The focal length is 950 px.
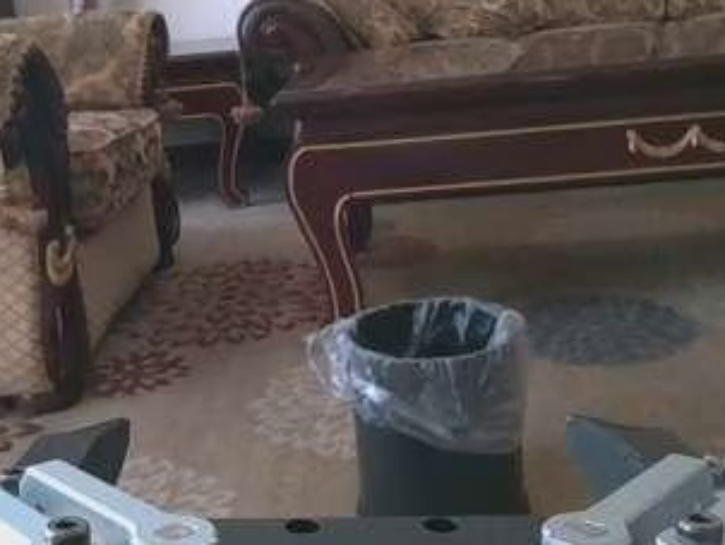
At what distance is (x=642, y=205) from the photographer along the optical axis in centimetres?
267.3

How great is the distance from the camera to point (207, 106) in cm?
293.3

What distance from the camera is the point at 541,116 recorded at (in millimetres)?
1686

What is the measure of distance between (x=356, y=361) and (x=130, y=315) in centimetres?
110.3

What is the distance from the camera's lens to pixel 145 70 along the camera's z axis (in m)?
2.254

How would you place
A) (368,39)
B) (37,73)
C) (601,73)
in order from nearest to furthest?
(37,73), (601,73), (368,39)

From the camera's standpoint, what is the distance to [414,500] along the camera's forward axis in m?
1.192

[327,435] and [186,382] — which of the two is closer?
[327,435]

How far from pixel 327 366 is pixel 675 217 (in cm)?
161.5

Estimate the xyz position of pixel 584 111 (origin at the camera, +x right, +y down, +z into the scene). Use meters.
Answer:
(0.390, -0.285, 1.685)

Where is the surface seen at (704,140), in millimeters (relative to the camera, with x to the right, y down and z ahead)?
(604, -235, 1702)

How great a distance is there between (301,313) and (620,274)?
2.356 feet

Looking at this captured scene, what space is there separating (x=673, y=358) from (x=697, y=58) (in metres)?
0.523

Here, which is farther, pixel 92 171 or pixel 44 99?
pixel 92 171

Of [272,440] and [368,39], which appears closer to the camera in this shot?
[272,440]

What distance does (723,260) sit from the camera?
218.6cm

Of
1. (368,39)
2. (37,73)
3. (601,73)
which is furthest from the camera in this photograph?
(368,39)

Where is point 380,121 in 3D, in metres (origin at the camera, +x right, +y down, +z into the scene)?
(0.031, -0.271, 1.691)

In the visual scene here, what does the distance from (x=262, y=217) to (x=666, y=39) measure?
4.605ft

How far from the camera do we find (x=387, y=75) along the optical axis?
184.0 cm

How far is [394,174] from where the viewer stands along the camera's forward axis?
1.728 metres

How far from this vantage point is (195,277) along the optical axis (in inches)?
94.06

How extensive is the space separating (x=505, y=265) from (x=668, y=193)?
718 mm
